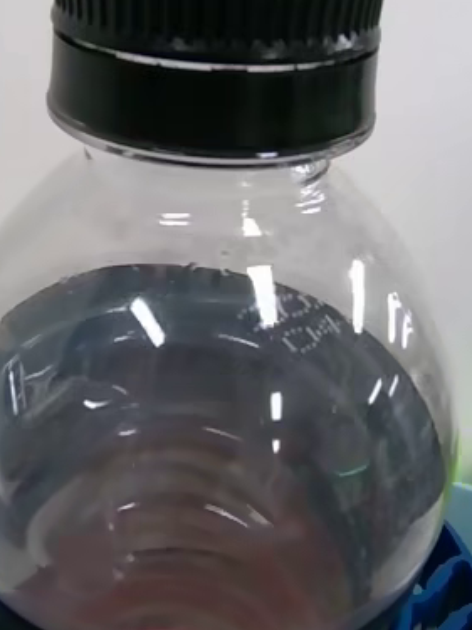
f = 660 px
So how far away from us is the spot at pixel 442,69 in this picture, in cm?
About 32.1 centimetres
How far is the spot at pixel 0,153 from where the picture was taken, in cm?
About 25.0 centimetres
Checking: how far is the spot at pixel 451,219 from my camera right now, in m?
About 0.355 metres
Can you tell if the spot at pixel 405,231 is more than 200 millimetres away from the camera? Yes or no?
Yes
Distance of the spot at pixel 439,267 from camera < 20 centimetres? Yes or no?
No
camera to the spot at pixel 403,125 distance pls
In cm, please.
About 32.1 centimetres
